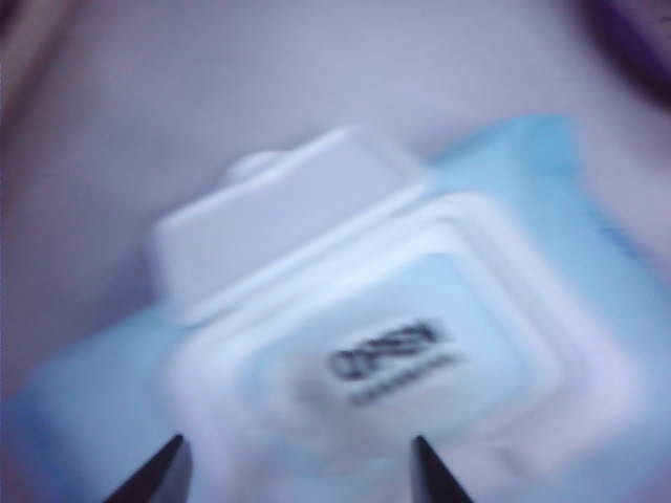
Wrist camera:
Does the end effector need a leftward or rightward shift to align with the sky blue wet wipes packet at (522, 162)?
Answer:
Right
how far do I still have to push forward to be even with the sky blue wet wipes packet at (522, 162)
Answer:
9.2 centimetres
